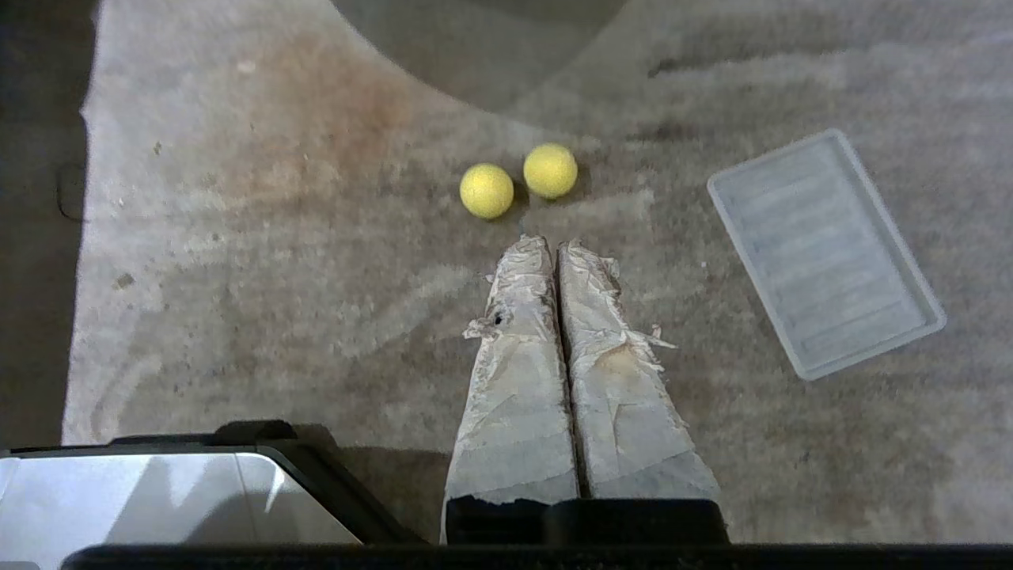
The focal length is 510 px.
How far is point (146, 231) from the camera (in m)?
0.72
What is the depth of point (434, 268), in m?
0.67
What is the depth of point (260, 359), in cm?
67.1
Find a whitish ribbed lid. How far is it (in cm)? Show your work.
Position in the image: (824, 252)
Opposite edges: (776, 149), (876, 355)
Size in the image = √((876 - 776)² + (355 - 149)²) = 229 px
Real size ≈ 27.6 cm
Depth = focal length · real size / size in the image = 510 · 27.6 / 229 = 61.5 cm
